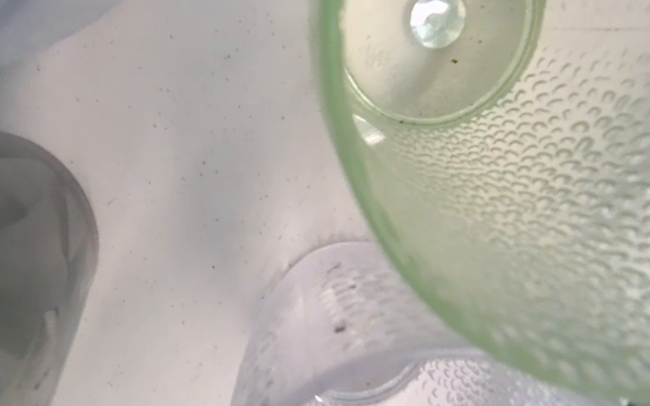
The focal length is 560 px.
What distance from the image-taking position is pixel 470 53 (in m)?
0.15

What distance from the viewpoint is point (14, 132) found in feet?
0.46

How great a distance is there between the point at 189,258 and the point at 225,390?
0.04m

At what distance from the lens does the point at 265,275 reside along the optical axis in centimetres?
16.1

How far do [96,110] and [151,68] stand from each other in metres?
0.02

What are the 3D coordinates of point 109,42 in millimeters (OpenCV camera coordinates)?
(-57, -39, 138)

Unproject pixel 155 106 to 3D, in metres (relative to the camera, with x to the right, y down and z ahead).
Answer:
(-0.046, -0.025, 0.144)

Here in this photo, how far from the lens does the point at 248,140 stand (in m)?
0.15

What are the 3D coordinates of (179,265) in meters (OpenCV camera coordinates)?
(-0.043, 0.017, 0.157)

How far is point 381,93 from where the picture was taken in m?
0.15

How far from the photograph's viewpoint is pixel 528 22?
15.2cm

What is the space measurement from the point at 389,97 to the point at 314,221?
0.119 ft

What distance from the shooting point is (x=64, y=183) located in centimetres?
14.2

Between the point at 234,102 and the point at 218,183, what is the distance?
0.02 m

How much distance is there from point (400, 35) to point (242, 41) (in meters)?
0.04

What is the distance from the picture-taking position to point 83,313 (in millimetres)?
156

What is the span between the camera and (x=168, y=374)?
16.5 centimetres
